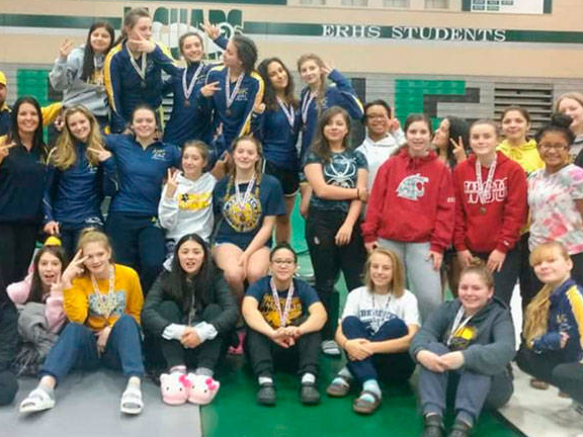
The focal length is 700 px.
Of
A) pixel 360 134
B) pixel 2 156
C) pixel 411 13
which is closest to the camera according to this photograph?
pixel 2 156

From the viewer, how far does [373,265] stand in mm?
3933

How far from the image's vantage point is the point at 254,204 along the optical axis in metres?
4.45

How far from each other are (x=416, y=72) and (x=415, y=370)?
9.53 m

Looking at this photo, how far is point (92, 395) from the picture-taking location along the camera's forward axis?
12.5ft

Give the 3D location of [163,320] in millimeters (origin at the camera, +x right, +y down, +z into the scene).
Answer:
(-716, 568, 3920)

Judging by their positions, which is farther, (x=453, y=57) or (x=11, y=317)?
(x=453, y=57)

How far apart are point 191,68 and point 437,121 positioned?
9.55 meters

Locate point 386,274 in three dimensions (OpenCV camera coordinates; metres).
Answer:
(0.52, 0.31, 3.92)

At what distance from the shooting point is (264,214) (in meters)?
4.49

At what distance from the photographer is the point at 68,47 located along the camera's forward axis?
4.97 m

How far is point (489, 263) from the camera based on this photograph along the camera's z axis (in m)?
4.08

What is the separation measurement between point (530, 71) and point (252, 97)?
963 cm

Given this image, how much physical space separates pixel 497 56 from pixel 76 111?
1024cm

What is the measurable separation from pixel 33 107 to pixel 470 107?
1040 cm

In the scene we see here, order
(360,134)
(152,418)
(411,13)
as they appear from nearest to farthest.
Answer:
(152,418) → (360,134) → (411,13)

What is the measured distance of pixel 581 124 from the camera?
14.6ft

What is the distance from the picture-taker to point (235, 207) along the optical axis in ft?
14.6

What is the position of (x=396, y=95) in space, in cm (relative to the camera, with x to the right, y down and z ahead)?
(196, -231, 1319)

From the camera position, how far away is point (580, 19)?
40.4ft

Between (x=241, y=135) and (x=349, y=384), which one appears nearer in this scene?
(x=349, y=384)

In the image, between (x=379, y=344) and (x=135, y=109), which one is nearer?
(x=379, y=344)

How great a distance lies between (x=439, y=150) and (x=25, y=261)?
9.76 feet
